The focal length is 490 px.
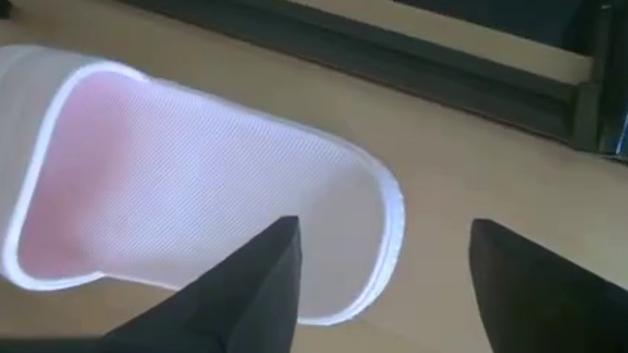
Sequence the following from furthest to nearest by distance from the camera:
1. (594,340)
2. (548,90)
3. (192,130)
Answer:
1. (192,130)
2. (548,90)
3. (594,340)

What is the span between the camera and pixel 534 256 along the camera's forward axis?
0.08 meters

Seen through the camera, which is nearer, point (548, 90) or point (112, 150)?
point (548, 90)

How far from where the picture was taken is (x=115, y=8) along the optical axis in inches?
9.97

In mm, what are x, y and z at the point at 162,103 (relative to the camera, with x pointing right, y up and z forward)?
(-63, 31, 208)

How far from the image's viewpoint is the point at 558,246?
180 mm

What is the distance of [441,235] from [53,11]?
0.759 feet

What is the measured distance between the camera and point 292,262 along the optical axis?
0.09 meters

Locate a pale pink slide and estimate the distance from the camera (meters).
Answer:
(153, 192), 0.212 meters

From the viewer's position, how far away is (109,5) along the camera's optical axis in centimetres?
25.4

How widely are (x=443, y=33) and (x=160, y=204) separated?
0.14 m

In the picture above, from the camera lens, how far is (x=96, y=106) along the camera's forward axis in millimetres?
209

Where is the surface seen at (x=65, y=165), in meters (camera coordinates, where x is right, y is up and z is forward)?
(-0.106, 0.005, 0.214)

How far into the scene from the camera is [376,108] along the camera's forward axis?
204 mm

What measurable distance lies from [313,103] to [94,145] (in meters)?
0.10

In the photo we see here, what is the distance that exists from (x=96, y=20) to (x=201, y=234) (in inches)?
5.18

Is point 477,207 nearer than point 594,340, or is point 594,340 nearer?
point 594,340

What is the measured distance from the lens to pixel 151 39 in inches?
9.68
